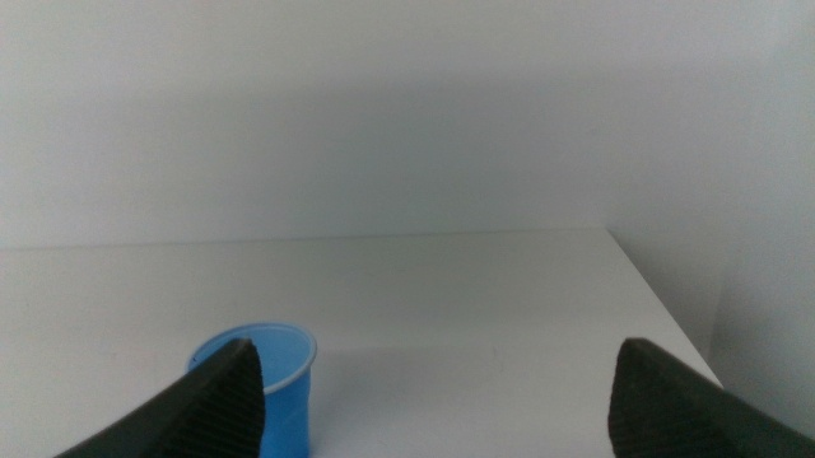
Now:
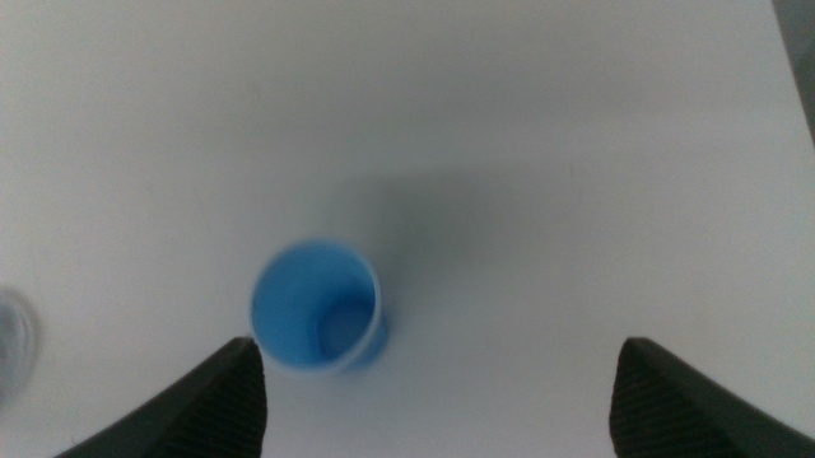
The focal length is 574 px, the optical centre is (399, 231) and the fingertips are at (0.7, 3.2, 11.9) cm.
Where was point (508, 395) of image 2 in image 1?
out of view
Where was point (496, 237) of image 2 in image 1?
[426, 390]
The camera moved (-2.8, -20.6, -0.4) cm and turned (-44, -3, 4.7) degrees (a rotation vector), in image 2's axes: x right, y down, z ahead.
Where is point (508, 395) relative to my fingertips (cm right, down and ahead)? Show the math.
Match in image 1: out of view, so can't triangulate
Depth by eye ≈ 33.9 cm
Right of the camera = (x − centre x) × depth / focal length = (508 − 399) × 33.9 / 574 = 6.4 cm
Down from the camera = (y − centre y) × depth / focal length = (395 − 231) × 33.9 / 574 = 9.7 cm
From the fingertips = (right, down, depth) − fingertips = (6.4, 9.7, 33.9) − (0.7, 3.2, 11.9) = (5.7, 6.5, 22.0) cm
Between the fingers? no
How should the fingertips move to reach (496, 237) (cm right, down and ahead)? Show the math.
Match in image 1: (426, 390)
Lens distortion: small
Corrected for the turn = (426, 390) rotated by (44, 3, -4.7) degrees = (456, -86)
Parallax in y = -86 − 237 = -323 px
Pixels from centre = -86 − 231 = -317 px
Depth = (focal length × move down − pixels from centre × move ahead) / parallax = (574 × (-20.6) − (-317) × (-0.4)) / (-323) = (-11824.4 − 126.8) / (-323) = -11951.2 / (-323) = 37.0 cm
Right of the camera = (x − centre x) × depth / focal length = (496 − 399) × 37.0 / 574 = 6.3 cm
Down from the camera = (y − centre y) × depth / focal length = (237 − 231) × 37.0 / 574 = 0.4 cm
From the fingertips = (right, down, depth) − fingertips = (6.3, 0.4, 37.0) − (0.7, 3.2, 11.9) = (5.6, -2.8, 25.1) cm
Between the fingers? no
